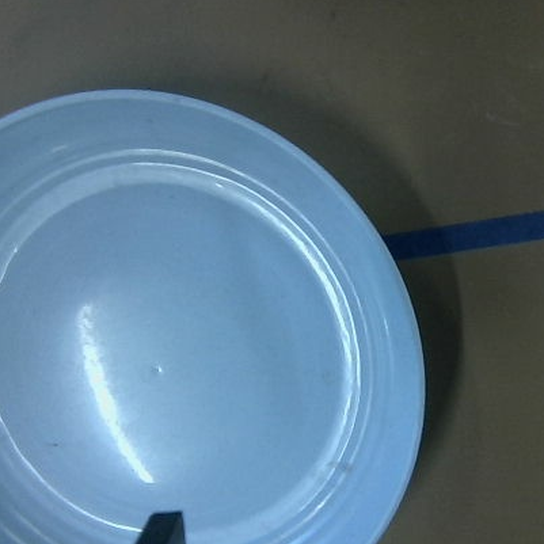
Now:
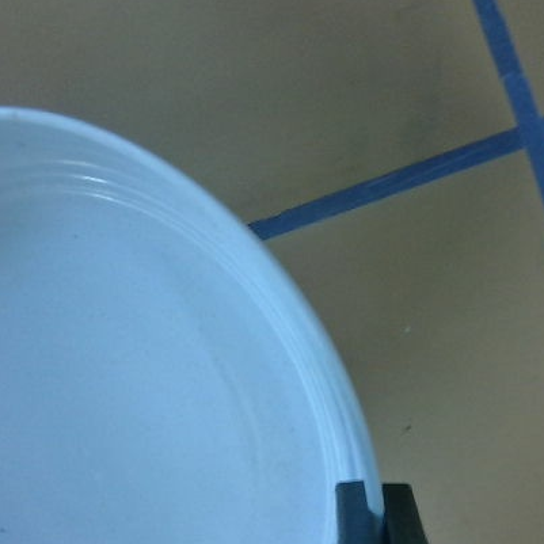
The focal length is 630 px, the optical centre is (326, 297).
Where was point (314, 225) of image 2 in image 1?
out of view
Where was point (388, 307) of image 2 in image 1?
out of view
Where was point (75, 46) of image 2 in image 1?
out of view
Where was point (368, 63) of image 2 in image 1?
out of view
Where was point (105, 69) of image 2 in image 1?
out of view
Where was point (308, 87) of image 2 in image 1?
out of view
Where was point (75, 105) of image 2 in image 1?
out of view
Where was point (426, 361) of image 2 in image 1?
out of view
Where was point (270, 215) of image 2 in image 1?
out of view
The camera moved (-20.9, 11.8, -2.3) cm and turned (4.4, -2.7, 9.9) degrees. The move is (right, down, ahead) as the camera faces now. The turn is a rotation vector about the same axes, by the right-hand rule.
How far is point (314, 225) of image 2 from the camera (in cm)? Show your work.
Same point in image 1: out of view, so can't triangulate
Depth ≈ 28.9 cm
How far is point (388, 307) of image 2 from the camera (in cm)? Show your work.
Same point in image 1: out of view, so can't triangulate
Depth ≈ 28.9 cm
